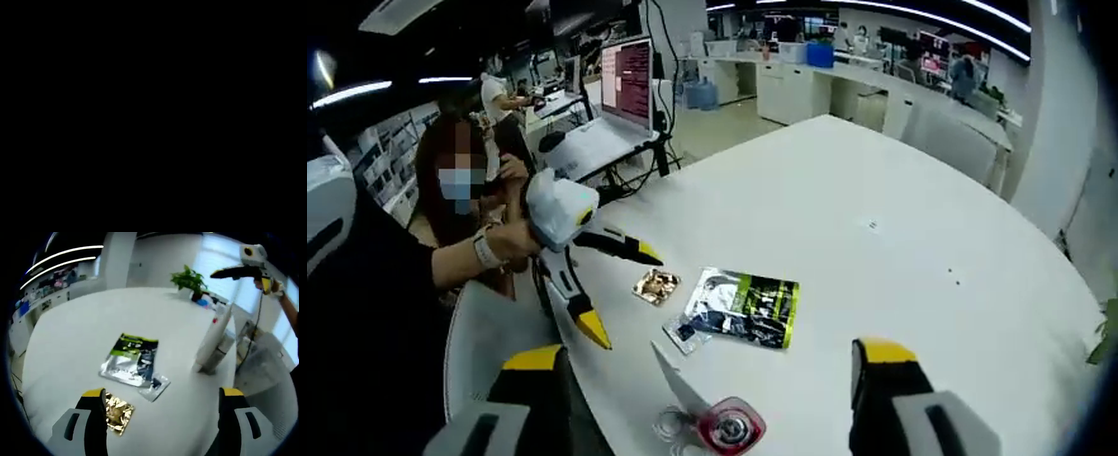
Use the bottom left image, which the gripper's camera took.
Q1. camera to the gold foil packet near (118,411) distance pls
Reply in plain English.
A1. Looks like 5.3 inches.

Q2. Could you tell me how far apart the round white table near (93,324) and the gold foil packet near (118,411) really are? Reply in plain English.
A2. approx 12.4 inches

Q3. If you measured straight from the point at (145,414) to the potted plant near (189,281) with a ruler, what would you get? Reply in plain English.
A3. Best guess: 40.0 inches.

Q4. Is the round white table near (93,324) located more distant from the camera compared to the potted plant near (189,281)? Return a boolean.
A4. false

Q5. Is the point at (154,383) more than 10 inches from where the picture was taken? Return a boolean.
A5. false

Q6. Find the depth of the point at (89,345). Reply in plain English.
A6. Maybe 9.2 inches.

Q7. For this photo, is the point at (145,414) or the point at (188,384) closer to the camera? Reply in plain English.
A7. The point at (145,414) is closer to the camera.

